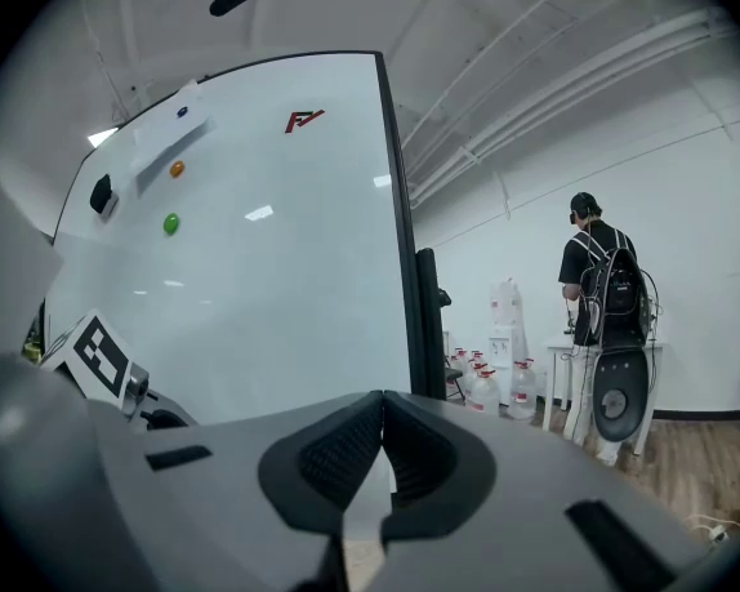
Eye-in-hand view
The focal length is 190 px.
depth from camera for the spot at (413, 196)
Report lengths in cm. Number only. 279.7
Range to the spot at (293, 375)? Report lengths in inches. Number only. 8.2
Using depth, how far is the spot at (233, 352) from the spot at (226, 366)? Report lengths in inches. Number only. 0.9
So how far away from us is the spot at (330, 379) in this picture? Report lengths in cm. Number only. 21.0
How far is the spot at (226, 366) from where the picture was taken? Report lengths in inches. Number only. 7.9
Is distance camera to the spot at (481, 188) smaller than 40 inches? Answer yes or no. No.
